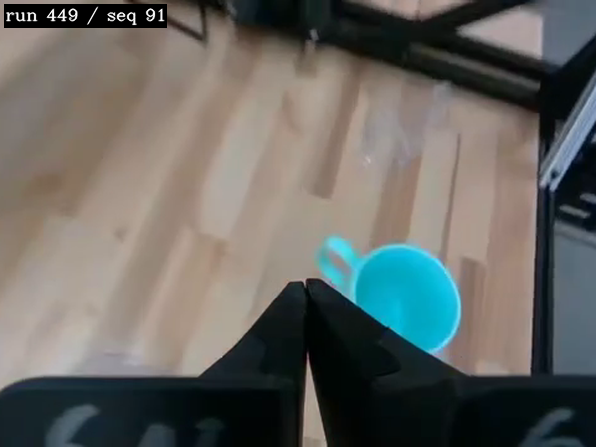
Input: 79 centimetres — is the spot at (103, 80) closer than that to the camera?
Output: Yes.
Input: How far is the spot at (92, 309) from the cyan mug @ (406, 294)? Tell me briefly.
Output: Looks like 28.1 centimetres.
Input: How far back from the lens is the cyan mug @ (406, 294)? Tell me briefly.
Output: 35.7 centimetres or so.
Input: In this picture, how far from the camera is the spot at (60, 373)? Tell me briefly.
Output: The depth is 32.6 centimetres.
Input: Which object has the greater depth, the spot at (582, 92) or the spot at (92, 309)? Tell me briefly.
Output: The spot at (582, 92), it's more distant.
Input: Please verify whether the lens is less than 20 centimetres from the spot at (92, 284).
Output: No.
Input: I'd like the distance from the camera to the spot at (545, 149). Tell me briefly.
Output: It's roughly 52.0 centimetres from the lens.
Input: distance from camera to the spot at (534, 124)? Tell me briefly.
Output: It's 53.5 centimetres away.
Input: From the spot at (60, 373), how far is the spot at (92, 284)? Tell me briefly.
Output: ~7.9 centimetres
